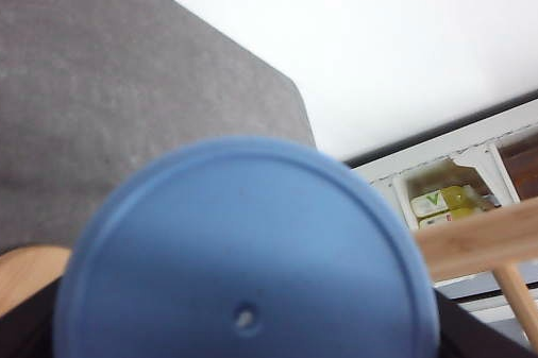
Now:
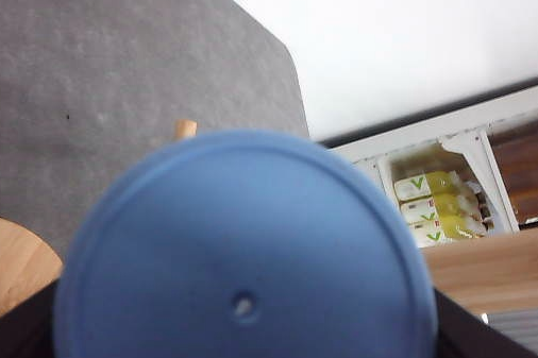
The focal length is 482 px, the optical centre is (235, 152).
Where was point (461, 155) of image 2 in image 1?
[473, 169]
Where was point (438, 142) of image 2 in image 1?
[449, 158]
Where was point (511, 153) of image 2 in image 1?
[523, 163]
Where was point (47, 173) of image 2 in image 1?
[94, 210]
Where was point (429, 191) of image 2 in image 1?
[445, 206]
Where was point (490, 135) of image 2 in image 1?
[500, 147]
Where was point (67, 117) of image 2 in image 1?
[106, 161]
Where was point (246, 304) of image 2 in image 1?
moved
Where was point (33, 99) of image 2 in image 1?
[79, 149]
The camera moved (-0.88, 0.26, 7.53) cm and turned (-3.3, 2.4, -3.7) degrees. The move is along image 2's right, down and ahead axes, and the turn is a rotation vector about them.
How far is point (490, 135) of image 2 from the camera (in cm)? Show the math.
Match in image 1: (500, 147)
Lens distortion: small
With the camera's turn undone = (500, 147) rotated by (3.3, -2.4, 3.7) degrees = (475, 136)
Parallax in x = 475 - 490 = -15 px
Pixels from centre = 475 - 235 = 240 px
Depth = (focal length * move right - pixels from centre * move ahead) / parallax = (482 * (-0.88) - 240 * 7.53) / (-15) = (-424.16 - 1807.2) / (-15) = -2231.36 / (-15) = 148.8 cm
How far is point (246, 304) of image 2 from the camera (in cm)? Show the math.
Match in image 1: it moved, so can't triangulate
Estimated depth ≈ 7.7 cm
